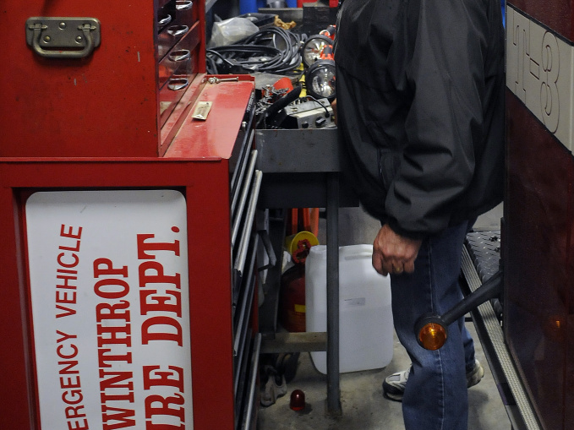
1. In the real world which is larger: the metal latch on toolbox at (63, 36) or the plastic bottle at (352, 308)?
plastic bottle
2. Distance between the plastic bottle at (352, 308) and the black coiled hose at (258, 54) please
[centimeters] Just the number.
116
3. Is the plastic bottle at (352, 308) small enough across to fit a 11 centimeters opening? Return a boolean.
False
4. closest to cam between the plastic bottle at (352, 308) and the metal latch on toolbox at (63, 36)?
metal latch on toolbox
